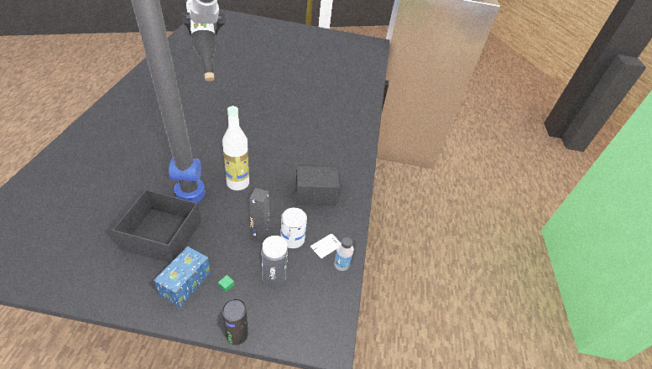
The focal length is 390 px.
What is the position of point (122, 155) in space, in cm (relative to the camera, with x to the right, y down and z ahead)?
(-71.8, -10.2, 138.1)

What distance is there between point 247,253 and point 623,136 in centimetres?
191.1

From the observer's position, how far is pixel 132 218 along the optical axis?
112.5 centimetres

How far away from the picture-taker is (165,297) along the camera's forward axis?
1011 mm

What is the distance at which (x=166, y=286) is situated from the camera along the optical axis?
965 millimetres

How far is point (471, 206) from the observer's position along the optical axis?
2581mm

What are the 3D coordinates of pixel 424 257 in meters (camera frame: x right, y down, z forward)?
(0.569, 0.420, 2.244)

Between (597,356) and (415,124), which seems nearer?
(597,356)

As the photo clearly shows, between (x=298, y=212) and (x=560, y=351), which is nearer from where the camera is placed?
(x=298, y=212)

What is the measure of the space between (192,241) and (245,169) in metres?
0.281

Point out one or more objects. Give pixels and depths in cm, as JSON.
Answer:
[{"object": "box", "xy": [316, 186], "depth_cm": 124.4}, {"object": "can", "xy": [235, 321], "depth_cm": 86.6}, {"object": "bottle", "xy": [236, 153], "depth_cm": 120.7}]

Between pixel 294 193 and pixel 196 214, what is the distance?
13.10 inches

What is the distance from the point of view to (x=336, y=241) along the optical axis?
1.210m

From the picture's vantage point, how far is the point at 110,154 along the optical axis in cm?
137.7

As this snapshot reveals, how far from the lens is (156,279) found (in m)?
0.975

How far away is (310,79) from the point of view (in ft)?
6.219

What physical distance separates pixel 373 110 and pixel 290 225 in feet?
2.831
